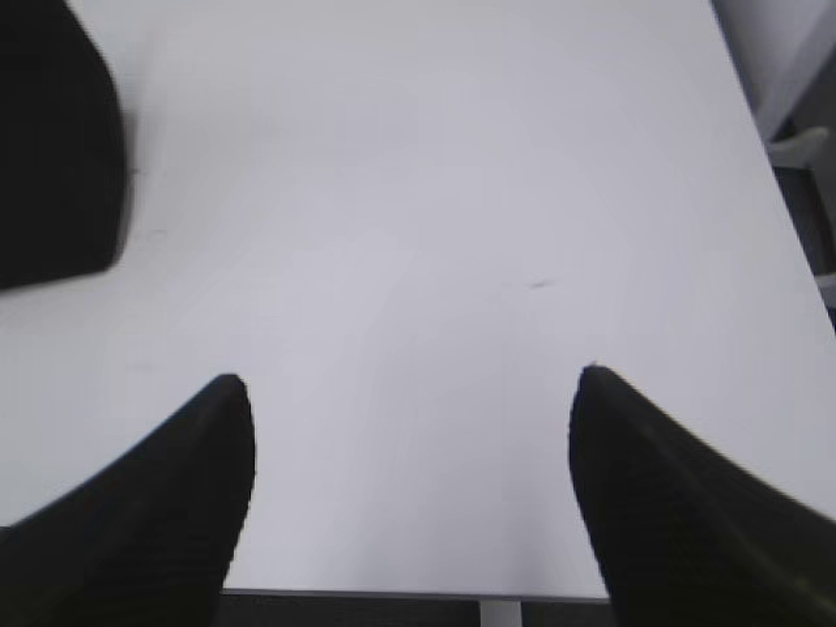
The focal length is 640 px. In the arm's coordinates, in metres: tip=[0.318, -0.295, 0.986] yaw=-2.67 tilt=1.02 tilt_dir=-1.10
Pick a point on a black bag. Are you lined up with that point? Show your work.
Black bag: at (52, 144)
Going straight down, the gripper lands at: (405, 605)
Error right in the picture ≈ -0.180 m
Error up in the picture ≈ 0.203 m
Picture right, in the arm's axes = (cos(yaw), sin(yaw)) = (cos(-2.67), sin(-2.67)) = (-0.891, -0.454)
Picture up, in the arm's axes = (-sin(yaw), cos(yaw)) = (0.454, -0.891)
Move = error right × picture right + error up × picture up = -0.180 × (-0.891, -0.454) + 0.203 × (0.454, -0.891) = (0.253, -0.099) m
New position = tip + move = (0.318, -0.295) + (0.253, -0.099) = (0.571, -0.394) m
Distance to move = √(0.253² + (-0.099)²) = 0.272 m
Lined up (within 0.02 m)? 0.272 ≥ 0.02, so no
